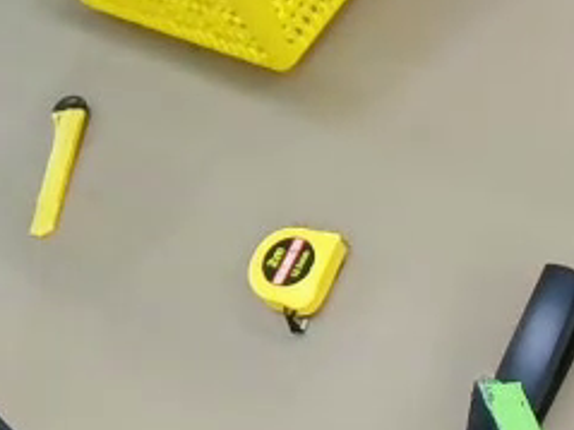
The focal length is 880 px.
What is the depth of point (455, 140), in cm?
63.1
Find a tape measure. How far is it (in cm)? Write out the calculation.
Position in the image: (296, 265)
Edges: (273, 308), (312, 231)
Size in pixels = √((312 - 273)² + (308 - 231)²) = 86 px
True size ≈ 5.9 cm
Distance = focal length · true size / size in pixels = 880 · 5.9 / 86 = 60.4 cm
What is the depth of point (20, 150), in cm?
88.8
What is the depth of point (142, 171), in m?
0.782
